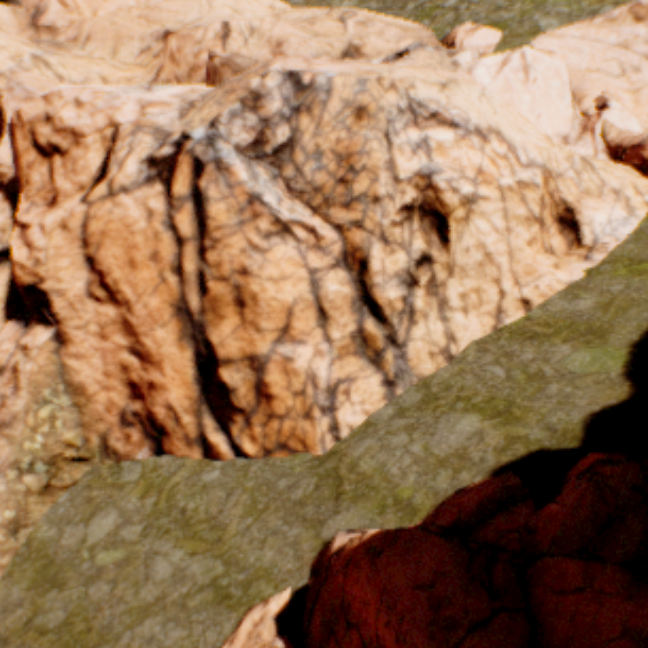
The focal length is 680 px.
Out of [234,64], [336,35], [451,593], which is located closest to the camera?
[451,593]

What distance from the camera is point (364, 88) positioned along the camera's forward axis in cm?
1703

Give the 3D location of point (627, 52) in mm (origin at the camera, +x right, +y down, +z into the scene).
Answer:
(12037, -10667, 26245)

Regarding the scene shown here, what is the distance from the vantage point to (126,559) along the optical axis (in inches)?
606

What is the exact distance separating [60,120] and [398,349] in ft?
38.0

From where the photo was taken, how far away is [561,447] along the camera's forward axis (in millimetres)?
12830

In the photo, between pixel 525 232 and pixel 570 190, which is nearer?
pixel 525 232

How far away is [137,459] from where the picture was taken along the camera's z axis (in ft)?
60.6

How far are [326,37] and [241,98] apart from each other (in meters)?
16.2

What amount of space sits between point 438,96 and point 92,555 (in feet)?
45.4

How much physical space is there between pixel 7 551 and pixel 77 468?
2606 millimetres

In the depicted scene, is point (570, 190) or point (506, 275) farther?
point (570, 190)

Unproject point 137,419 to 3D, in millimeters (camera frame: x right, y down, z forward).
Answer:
(-4818, 2552, 18307)

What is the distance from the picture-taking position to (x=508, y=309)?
17230 millimetres

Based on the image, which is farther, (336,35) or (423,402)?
(336,35)

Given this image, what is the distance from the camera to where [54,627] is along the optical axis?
1450 centimetres

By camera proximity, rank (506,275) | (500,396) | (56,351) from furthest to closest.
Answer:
(56,351) > (506,275) > (500,396)

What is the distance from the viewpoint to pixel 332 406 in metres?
16.0

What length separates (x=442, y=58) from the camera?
23486mm

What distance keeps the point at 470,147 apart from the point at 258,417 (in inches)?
336

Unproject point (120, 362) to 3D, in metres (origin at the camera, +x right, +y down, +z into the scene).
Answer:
(-5.23, 1.04, 18.31)

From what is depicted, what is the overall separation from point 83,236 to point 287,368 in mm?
6555

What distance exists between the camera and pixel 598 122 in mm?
22337
